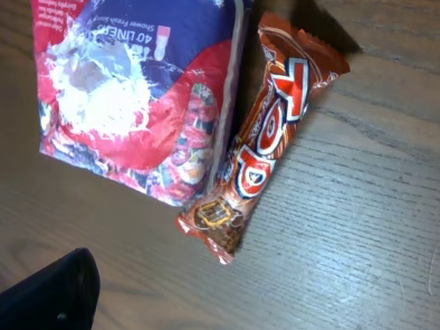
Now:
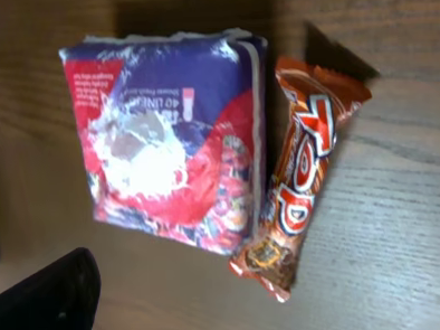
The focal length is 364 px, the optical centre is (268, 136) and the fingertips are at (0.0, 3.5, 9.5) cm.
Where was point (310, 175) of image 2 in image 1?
[275, 139]
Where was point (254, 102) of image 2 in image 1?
[231, 54]
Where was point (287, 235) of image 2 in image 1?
[241, 197]
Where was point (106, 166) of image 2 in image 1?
[61, 95]
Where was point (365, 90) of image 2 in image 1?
[345, 63]
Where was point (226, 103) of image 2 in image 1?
[201, 49]
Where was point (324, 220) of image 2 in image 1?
[279, 189]
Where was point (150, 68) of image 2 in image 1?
out of view
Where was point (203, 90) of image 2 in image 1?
[180, 30]
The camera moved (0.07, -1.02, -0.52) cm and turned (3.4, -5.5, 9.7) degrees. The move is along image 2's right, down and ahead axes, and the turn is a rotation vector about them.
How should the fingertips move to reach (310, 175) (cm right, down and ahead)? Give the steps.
Match in image 1: (275, 139)
Lens distortion: small
Corrected for the turn = (275, 139) rotated by (-3.4, 5.5, -9.7) degrees = (312, 156)
Parallax in y = 156 - 175 = -19 px
Pixels from centre = 156 - 136 = 20 px
Depth = (focal length × move down - pixels from centre × move ahead) / parallax = (364 × (-1.02) - 20 × (-0.52)) / (-19) = (-371.28 - (-10.4)) / (-19) = -360.88 / (-19) = 19.0 cm
Right of the camera = (x - centre x) × depth / focal length = (310 - 268) × 19.0 / 364 = 2.2 cm
Down from the camera = (y - centre y) × depth / focal length = (175 - 136) × 19.0 / 364 = 2.0 cm
Offset = (right, down, depth) - fingertips = (2.2, 2.0, 19.0) - (0.0, 3.5, 9.5) = (2.2, -1.5, 9.5) cm
Between the fingers? no
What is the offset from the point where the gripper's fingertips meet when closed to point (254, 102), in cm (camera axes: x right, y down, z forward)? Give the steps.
Match in image 1: (231, 54)
Lens distortion: small
Corrected for the turn = (231, 54) rotated by (-3.4, 5.5, -9.7) degrees = (255, 81)
Parallax in y = 81 - 102 = -21 px
Pixels from centre = 81 - 136 = -55 px
Depth = (focal length × move down - pixels from centre × move ahead) / parallax = (364 × (-1.02) - (-55) × (-0.52)) / (-21) = (-371.28 - 28.6) / (-21) = -399.88 / (-21) = 19.0 cm
Right of the camera = (x - centre x) × depth / focal length = (254 - 268) × 19.0 / 364 = -0.7 cm
Down from the camera = (y - centre y) × depth / focal length = (102 - 136) × 19.0 / 364 = -1.8 cm
Offset = (right, down, depth) - fingertips = (-0.7, -1.8, 19.0) - (0.0, 3.5, 9.5) = (-0.7, -5.3, 9.5) cm
Between the fingers? no
